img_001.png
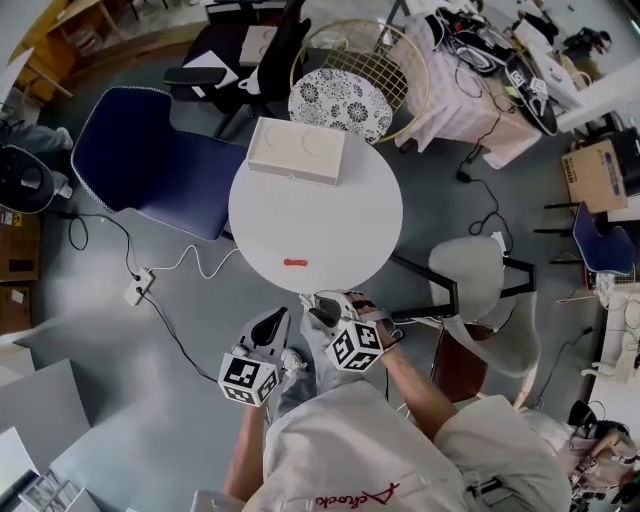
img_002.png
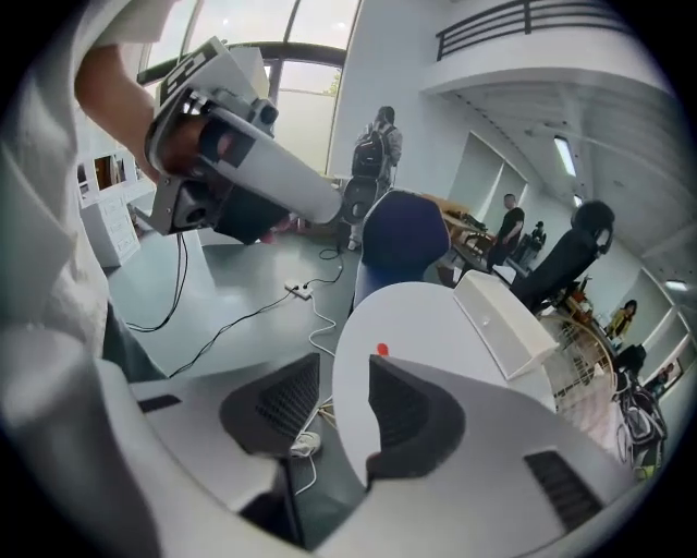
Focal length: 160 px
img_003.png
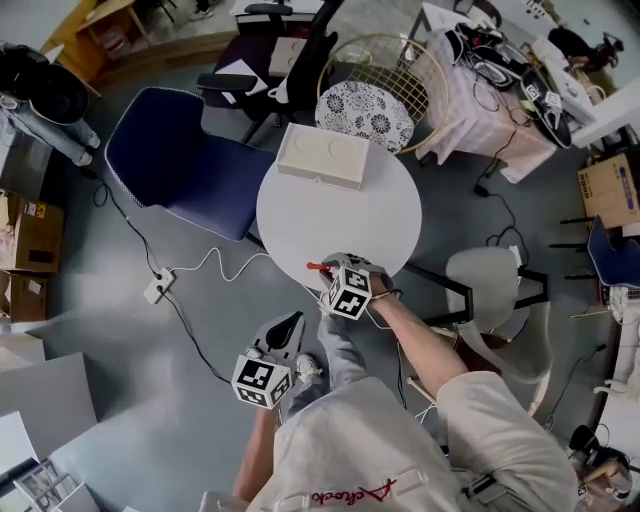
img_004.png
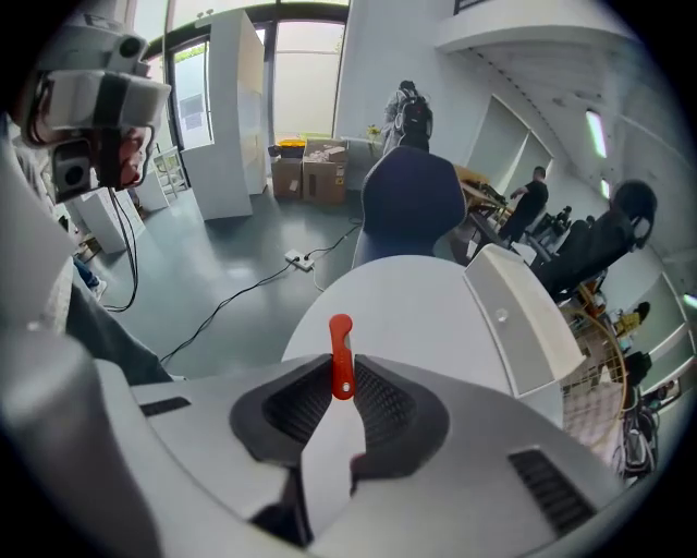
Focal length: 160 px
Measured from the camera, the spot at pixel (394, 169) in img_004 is 58 cm away.
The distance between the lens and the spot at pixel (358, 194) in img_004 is 218 cm.
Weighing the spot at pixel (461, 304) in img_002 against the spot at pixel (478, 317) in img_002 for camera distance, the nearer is the spot at pixel (478, 317) in img_002.
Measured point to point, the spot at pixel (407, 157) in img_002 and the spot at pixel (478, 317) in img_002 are 289 cm apart.
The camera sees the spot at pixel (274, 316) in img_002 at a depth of 101 cm.
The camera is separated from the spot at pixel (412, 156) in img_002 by 223 cm.
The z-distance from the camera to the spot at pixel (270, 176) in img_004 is 216 cm.
